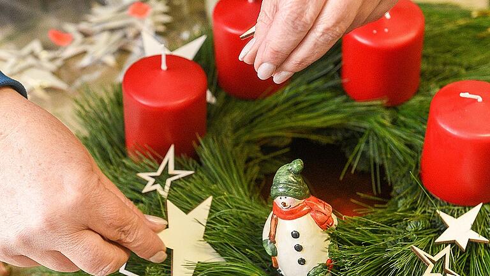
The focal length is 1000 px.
will need to grip the snowman's green knitted hat, how wide is it
~0.9 in
Measure the straight-line distance from the snowman's green knitted hat at x=289, y=181 to the snowman's red scarf at x=307, y=208.
~1.1 in
